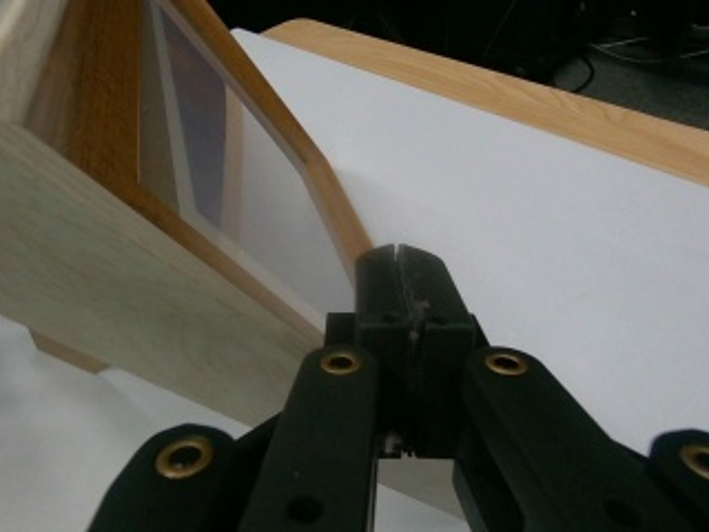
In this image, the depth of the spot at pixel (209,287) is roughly 8.6 cm.
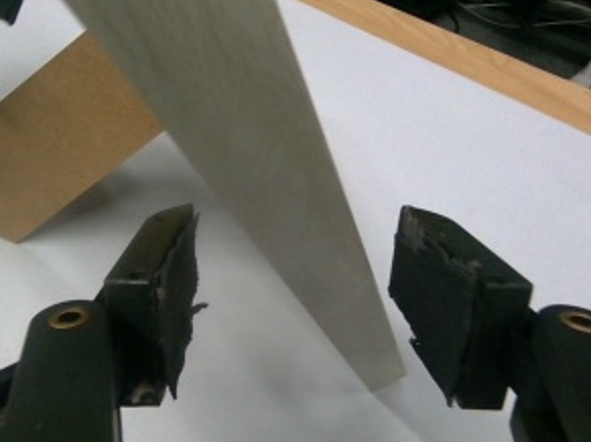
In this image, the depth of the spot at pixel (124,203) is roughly 25.5 cm.
